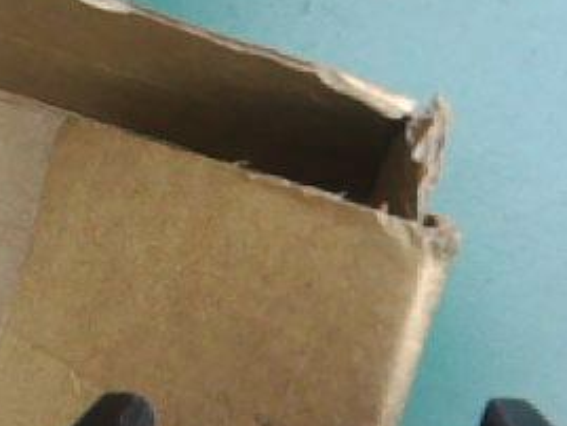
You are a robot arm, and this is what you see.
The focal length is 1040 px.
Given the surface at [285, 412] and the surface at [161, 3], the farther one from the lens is the surface at [161, 3].
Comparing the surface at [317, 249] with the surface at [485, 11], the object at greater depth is the surface at [485, 11].
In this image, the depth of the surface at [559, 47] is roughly 24.7 cm.
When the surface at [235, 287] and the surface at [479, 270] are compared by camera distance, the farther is the surface at [479, 270].
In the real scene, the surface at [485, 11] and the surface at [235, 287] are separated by 12.0 cm, point to point.
